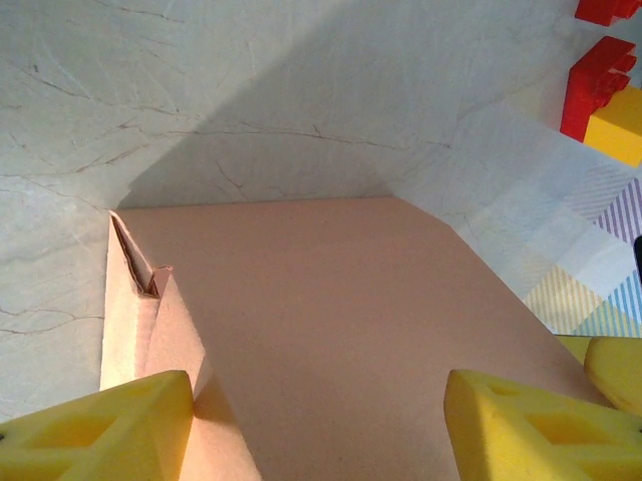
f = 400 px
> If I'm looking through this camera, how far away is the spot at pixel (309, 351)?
around 10.8 centimeters
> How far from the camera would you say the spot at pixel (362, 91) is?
around 16.2 centimeters
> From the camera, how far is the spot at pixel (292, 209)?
around 17.0 centimeters
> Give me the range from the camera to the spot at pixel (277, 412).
around 9.0 centimeters
